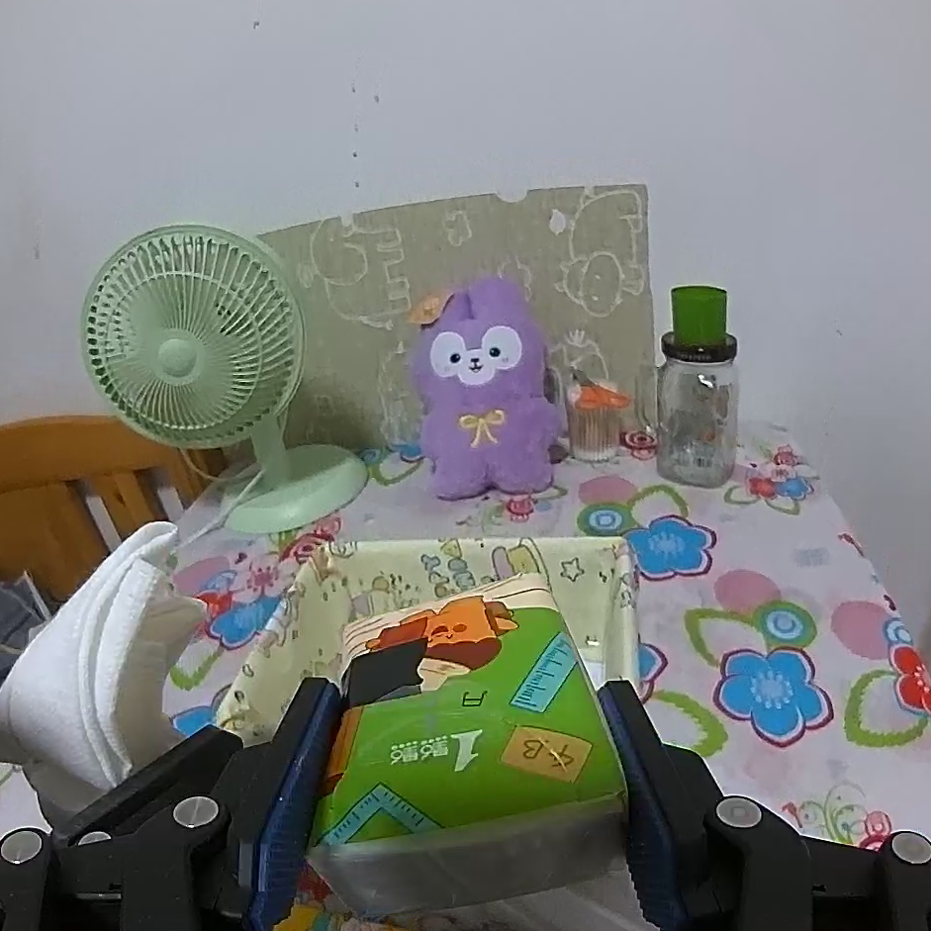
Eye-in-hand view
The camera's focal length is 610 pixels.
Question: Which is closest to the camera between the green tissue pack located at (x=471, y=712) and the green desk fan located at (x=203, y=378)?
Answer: It's the green tissue pack.

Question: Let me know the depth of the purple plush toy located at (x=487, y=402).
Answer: Depth: 568 millimetres.

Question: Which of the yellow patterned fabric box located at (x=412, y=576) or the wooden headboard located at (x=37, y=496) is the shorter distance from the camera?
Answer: The yellow patterned fabric box.

